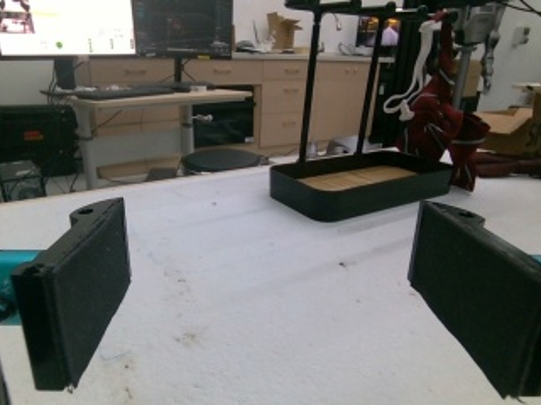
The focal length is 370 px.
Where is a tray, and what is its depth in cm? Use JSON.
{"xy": [350, 189], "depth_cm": 32.7}
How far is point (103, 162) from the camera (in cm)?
184.5
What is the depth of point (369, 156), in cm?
46.4
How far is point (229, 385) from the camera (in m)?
0.162
